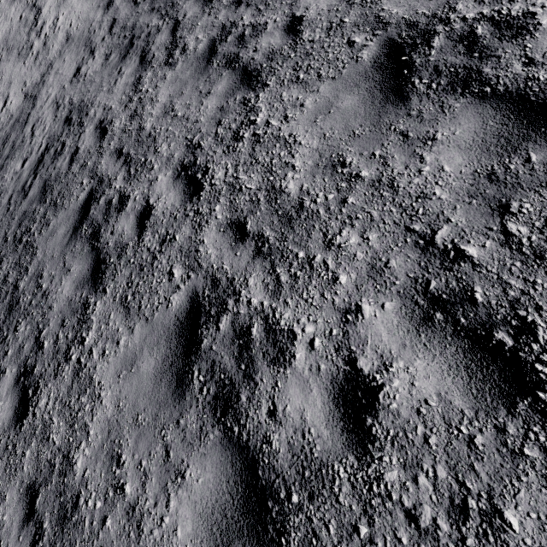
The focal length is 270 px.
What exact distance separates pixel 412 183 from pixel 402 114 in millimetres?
954

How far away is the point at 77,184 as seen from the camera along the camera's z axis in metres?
6.06

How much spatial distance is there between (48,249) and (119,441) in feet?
14.6

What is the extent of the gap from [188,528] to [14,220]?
821 centimetres

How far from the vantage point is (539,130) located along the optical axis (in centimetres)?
237

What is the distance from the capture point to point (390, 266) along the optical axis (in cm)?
249

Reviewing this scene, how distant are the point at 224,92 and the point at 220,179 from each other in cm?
202

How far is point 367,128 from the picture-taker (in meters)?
3.19

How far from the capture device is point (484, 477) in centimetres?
173

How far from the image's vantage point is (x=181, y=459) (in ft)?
8.74

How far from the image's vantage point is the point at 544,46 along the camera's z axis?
2.64 metres

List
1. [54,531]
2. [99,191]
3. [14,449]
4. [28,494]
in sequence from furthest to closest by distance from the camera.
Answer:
[99,191] → [14,449] → [28,494] → [54,531]

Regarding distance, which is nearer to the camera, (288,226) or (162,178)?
(288,226)

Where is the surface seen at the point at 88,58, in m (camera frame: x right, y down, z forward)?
(-6.08, -7.07, 8.99)

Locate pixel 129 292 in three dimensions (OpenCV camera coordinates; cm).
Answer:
(-207, 28, 394)

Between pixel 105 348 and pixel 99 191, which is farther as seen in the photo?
pixel 99 191

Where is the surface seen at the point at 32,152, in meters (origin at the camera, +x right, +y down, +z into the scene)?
(-7.32, -3.67, 8.29)

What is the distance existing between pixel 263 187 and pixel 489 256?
8.23ft

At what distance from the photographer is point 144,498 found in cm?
268

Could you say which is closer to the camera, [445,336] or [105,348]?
[445,336]

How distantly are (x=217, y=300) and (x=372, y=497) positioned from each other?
2.25 m

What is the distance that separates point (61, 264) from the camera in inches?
201

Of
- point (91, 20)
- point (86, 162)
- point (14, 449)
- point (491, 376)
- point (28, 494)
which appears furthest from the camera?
point (91, 20)
